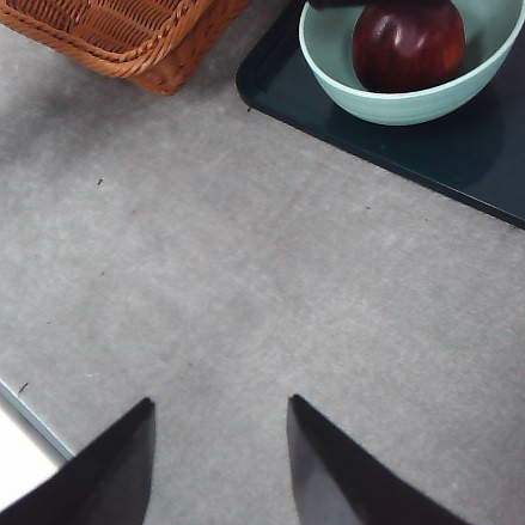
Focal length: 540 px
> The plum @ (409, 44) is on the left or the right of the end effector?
I'm going with right.
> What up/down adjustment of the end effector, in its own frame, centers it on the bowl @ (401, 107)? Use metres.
The gripper should go 0.057 metres up.
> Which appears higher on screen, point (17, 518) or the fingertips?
In the picture, the fingertips appear higher than point (17, 518).
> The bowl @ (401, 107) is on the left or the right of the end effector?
I'm going with right.
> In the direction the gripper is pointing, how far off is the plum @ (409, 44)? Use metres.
About 0.219 metres along the axis.
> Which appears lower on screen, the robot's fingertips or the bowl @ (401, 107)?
The robot's fingertips are lower in the photo.
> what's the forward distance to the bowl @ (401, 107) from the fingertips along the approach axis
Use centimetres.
The bowl @ (401, 107): 19.4 centimetres.
